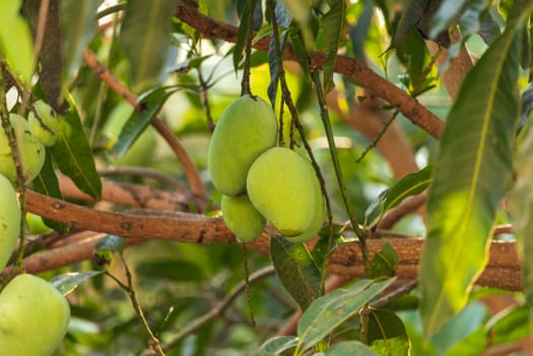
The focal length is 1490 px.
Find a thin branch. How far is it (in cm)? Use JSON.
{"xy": [219, 234], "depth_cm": 156.2}
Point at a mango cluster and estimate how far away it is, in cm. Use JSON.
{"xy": [262, 176], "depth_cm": 131.2}
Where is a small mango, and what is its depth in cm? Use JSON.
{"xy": [240, 142], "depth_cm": 135.1}
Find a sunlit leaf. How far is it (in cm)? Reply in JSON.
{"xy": [469, 180], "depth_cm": 108.3}
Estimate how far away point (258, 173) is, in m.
1.315
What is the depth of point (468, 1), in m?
1.129
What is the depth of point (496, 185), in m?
1.082
